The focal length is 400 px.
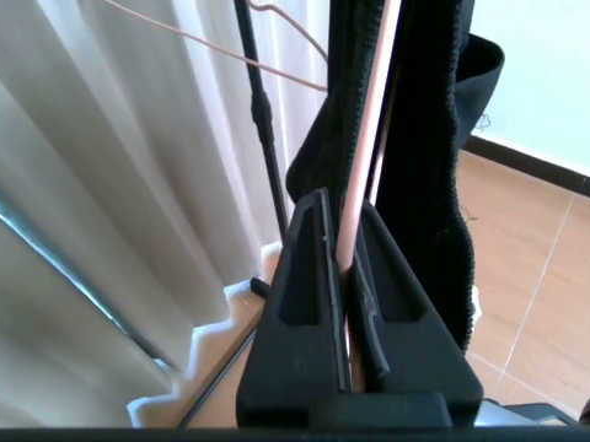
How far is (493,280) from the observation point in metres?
1.322

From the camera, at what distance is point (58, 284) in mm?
756

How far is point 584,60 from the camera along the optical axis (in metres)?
1.228

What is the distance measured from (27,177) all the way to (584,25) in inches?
58.19

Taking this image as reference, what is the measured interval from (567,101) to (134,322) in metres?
1.514

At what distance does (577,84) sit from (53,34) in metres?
1.470

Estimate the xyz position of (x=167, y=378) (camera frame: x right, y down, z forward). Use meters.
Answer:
(-0.370, 0.462, 1.174)

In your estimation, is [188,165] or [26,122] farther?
[188,165]

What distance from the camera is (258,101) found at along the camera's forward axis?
652mm

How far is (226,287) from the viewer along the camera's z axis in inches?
54.38

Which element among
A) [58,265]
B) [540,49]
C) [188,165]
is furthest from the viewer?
[540,49]

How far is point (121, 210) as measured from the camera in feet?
2.779

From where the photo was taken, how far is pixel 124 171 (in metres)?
0.770

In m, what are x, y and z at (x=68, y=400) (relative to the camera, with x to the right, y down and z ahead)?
(-0.518, 0.413, 0.923)

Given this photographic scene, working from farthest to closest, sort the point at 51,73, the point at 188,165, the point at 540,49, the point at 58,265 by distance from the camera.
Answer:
the point at 540,49
the point at 188,165
the point at 58,265
the point at 51,73

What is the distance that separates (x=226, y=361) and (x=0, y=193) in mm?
841

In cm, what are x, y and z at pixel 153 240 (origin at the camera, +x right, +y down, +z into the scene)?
(-33.1, 4.5, 94.6)

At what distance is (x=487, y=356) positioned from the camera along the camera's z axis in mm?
1172

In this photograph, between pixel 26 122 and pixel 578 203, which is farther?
pixel 578 203

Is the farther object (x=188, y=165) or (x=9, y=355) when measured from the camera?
(x=188, y=165)

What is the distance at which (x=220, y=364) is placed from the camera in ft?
4.096

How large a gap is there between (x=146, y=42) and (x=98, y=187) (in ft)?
0.940

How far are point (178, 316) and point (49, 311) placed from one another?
0.439 m
